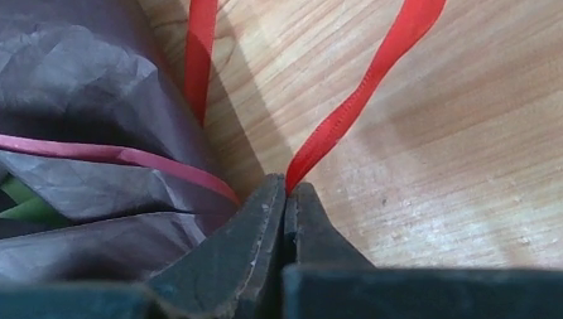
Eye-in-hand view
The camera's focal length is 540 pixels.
I need to know: is the surface at (x=121, y=139) nearer the camera than the surface at (x=519, y=155) is? Write 1 for yes and 0 for no.
0

I need to know: is the surface at (x=265, y=214) nearer the camera than the surface at (x=206, y=223) is? Write 1 for yes and 0 for no.
1

I need to know: is the surface at (x=472, y=39) nearer the camera than the surface at (x=152, y=46) is? Write 1 for yes and 0 for no.
1

In this picture, how far from the camera is the surface at (x=490, y=237)?
0.153 metres

how far away is the surface at (x=152, y=46) from the surface at (x=472, y=39)
0.095 metres

